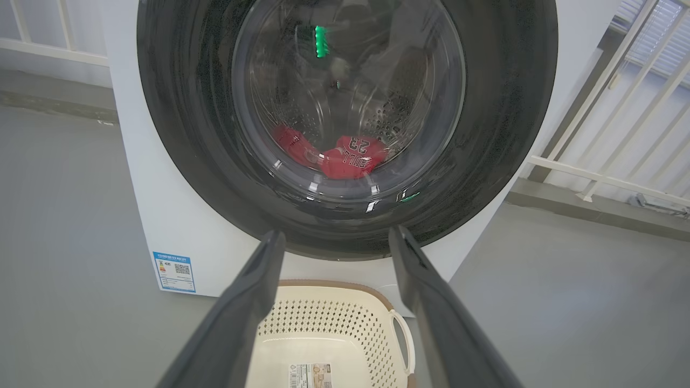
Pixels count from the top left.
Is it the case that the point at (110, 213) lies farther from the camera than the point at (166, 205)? yes
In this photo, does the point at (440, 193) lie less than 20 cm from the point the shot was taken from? no
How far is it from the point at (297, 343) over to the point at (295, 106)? about 43.7 cm
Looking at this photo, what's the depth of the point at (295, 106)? about 40.9 cm
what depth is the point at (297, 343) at about 50.0 cm
